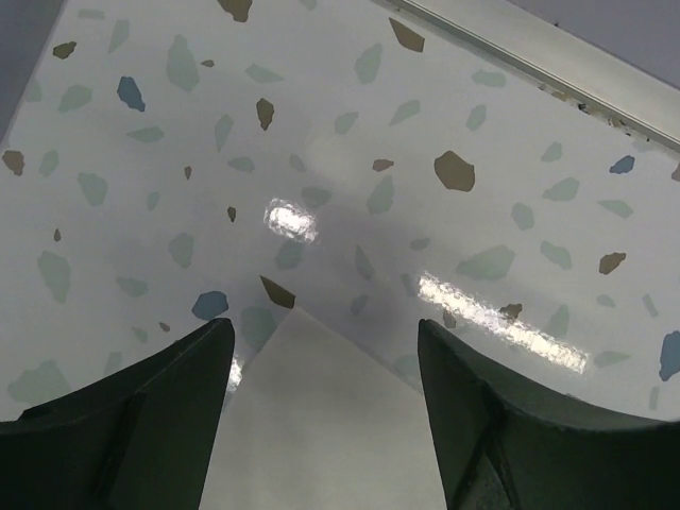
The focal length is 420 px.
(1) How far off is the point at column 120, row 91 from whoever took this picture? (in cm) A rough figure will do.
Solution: 17 centimeters
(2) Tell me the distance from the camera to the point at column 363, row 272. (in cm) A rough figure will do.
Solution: 18 centimeters
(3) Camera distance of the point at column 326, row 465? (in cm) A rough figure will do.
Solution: 18 centimeters
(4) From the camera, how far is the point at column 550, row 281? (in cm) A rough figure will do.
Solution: 17 centimeters
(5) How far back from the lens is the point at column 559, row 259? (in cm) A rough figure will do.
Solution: 17 centimeters
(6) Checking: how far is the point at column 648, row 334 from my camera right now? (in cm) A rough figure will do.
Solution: 18 centimeters
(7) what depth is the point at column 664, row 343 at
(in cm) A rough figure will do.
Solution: 18 centimeters
